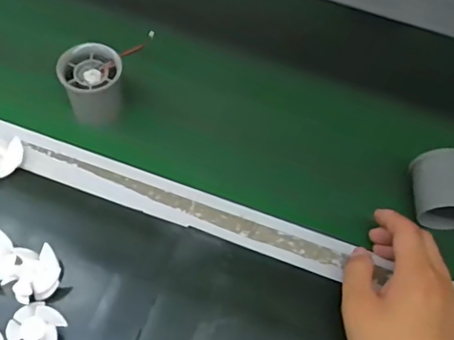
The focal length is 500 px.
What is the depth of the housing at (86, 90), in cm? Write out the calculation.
Opposite edges: (91, 42), (91, 126)
Physical size ≈ 8.0 cm
Size in pixels = 126 - 42 = 84 px
Depth = focal length × physical size / size in pixels = 500 × 8.0 / 84 = 47.6 cm
